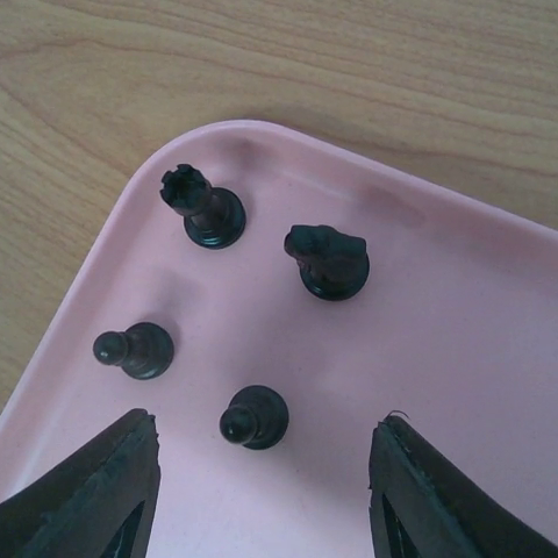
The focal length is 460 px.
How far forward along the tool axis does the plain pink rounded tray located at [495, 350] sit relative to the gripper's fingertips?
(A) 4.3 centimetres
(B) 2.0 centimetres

B

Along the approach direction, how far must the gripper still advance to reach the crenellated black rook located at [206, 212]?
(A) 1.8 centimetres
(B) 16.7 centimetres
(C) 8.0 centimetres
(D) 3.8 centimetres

D

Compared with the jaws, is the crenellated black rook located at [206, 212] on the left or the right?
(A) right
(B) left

B

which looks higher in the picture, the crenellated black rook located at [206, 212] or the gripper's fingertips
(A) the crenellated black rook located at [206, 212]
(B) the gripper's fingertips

A

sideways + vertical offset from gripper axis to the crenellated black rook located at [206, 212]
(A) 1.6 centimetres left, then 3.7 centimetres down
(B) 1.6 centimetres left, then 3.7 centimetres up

B

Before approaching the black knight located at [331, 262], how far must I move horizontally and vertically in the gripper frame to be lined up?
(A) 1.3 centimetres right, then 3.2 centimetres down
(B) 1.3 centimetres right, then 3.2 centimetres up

B

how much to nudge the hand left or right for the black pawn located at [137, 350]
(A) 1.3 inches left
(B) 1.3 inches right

A

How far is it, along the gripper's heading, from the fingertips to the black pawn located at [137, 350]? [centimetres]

2.4 centimetres.

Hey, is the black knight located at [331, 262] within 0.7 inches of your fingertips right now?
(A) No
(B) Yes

A

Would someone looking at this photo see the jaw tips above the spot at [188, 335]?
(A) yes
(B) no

B

